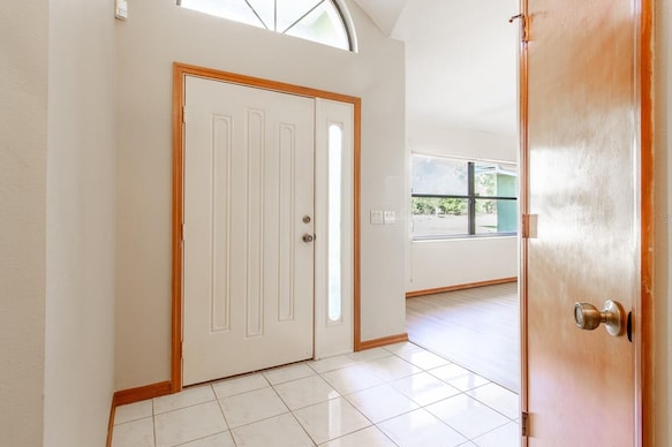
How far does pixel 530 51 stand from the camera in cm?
122

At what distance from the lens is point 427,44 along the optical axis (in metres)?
3.20

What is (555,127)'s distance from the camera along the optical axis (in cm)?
107

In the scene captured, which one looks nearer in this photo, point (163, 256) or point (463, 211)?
point (163, 256)

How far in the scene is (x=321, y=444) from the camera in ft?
5.46

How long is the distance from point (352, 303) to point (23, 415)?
232 centimetres

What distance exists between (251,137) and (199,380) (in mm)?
1659

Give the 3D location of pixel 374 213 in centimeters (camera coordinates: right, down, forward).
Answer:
(32, -8, 283)

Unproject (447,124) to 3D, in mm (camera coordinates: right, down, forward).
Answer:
(1631, -1443, 4890)

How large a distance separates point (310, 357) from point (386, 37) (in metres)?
2.71

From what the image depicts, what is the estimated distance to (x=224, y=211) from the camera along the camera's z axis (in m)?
2.26

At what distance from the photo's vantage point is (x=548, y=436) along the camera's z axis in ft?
3.69

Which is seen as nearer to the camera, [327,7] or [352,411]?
[352,411]

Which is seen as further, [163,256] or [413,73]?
[413,73]

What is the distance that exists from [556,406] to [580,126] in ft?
2.83

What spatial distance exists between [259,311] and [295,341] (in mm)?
372

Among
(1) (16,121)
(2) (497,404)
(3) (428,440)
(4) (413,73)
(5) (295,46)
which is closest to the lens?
(1) (16,121)

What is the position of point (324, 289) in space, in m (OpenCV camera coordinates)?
(-0.09, 0.51, 2.61)

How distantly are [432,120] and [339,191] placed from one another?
8.88 ft

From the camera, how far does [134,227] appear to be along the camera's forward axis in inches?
79.4

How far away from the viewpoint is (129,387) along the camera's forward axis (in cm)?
201

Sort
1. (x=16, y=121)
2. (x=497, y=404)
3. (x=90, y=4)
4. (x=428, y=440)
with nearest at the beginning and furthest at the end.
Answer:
(x=16, y=121) → (x=90, y=4) → (x=428, y=440) → (x=497, y=404)

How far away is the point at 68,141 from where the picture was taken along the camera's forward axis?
73 centimetres
